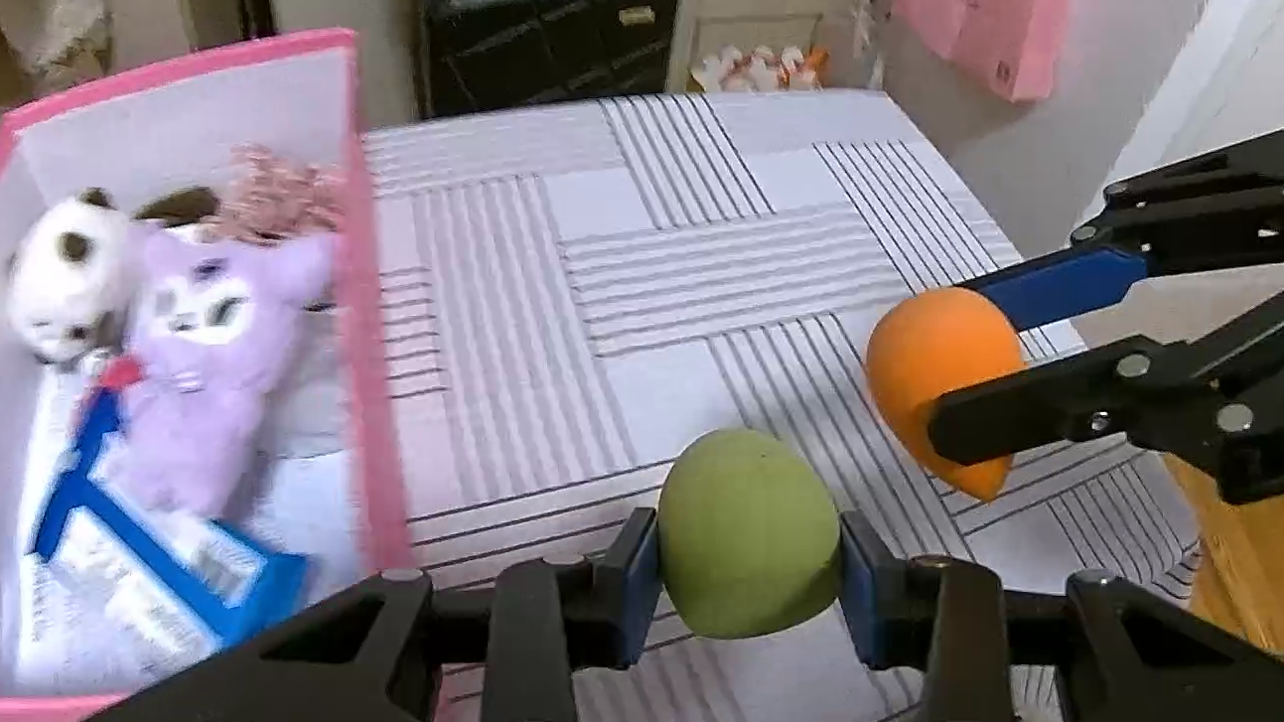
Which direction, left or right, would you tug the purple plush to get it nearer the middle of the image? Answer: right
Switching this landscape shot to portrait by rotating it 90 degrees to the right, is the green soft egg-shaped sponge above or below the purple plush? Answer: below
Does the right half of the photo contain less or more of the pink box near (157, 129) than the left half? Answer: less
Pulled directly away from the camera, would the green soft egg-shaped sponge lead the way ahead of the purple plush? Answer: no
